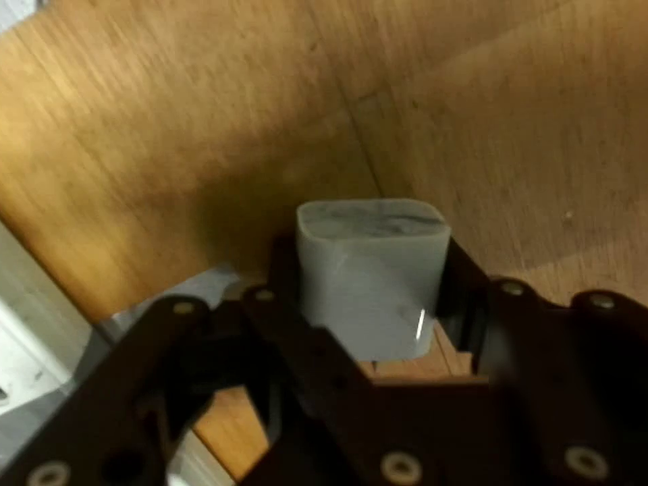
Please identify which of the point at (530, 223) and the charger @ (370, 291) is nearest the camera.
the charger @ (370, 291)

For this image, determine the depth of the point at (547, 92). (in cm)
approx. 14.9 cm

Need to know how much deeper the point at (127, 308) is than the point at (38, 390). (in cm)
approx. 2.3 cm

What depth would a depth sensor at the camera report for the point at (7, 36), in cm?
approx. 12.1 cm

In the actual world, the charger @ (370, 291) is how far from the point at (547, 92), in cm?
approx. 7.8 cm

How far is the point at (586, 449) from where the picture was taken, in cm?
approx. 7.2 cm

